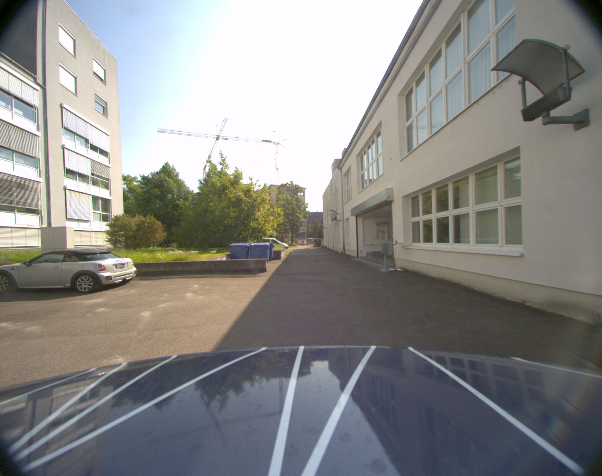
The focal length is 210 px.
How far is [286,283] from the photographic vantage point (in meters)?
7.86

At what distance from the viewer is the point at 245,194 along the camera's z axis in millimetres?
17637

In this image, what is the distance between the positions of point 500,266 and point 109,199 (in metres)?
27.4

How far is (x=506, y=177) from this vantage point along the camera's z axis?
15.8ft

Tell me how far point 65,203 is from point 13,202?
323 centimetres

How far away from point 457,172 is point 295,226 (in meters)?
40.4

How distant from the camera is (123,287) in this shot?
26.2 ft

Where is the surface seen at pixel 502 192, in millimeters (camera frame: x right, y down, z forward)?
(4524, -1083, 4787)

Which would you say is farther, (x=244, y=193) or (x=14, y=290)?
(x=244, y=193)

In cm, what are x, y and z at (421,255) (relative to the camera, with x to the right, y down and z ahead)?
(426, 53, 753)

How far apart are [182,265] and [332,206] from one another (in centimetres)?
1981

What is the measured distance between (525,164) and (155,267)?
12.0 m

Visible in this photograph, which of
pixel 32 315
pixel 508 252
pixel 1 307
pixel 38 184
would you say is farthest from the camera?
pixel 38 184

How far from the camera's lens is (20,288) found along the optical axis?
6484 millimetres

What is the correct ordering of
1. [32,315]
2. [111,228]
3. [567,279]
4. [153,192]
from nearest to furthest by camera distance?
[567,279] < [32,315] < [111,228] < [153,192]

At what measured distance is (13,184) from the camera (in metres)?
12.6

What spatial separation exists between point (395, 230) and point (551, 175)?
5937 millimetres

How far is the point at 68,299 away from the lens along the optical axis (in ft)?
21.2

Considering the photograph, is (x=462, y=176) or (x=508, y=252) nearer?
(x=508, y=252)

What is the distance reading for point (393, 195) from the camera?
9548 millimetres

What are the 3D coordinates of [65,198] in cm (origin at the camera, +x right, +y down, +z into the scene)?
(-1773, -316, 1585)

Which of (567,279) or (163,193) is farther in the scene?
(163,193)

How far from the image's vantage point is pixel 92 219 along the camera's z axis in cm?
1794
